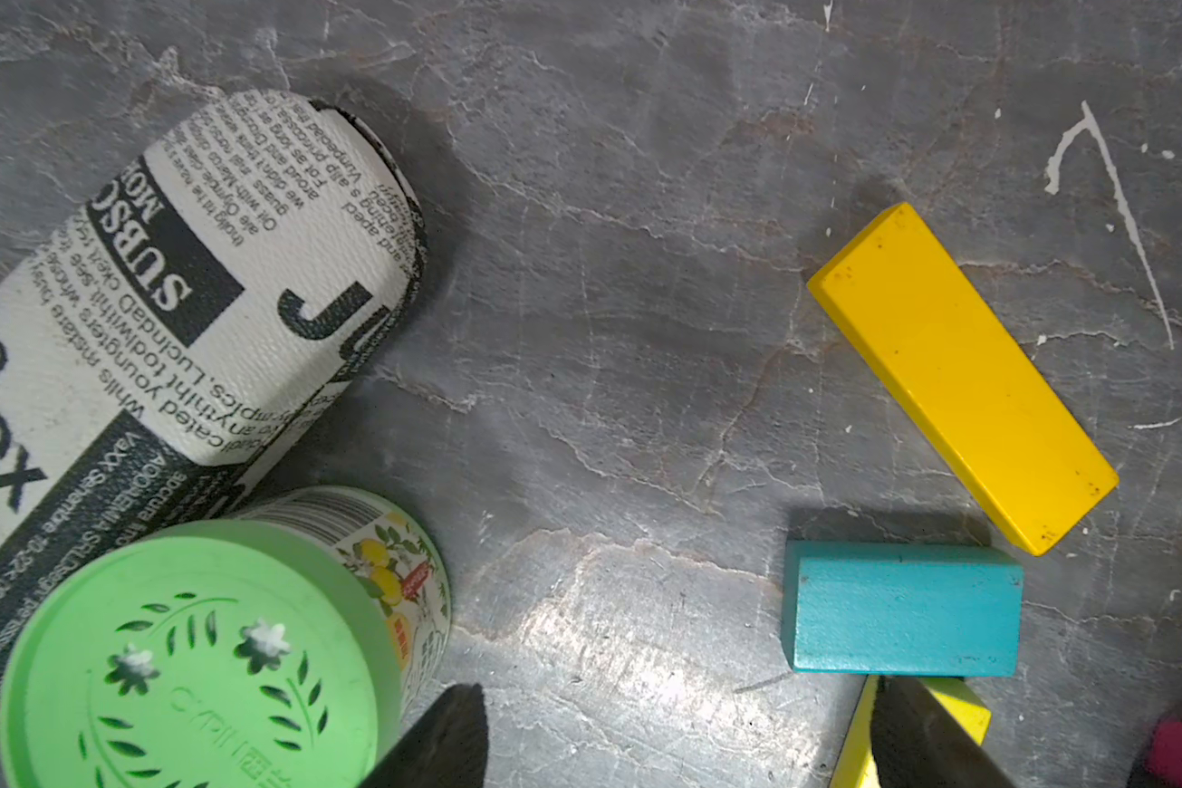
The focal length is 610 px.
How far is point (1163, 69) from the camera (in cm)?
17.1
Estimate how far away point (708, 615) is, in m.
0.171
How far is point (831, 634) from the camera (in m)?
0.159
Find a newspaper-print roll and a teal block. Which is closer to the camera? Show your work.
Newspaper-print roll: pixel (100, 412), depth ≈ 12.2 cm
Teal block: pixel (891, 609), depth ≈ 15.9 cm
Compare the depths: 12.2 < 15.9
Closer to the camera: newspaper-print roll
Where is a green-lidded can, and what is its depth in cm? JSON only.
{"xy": [221, 665], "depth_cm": 11.5}
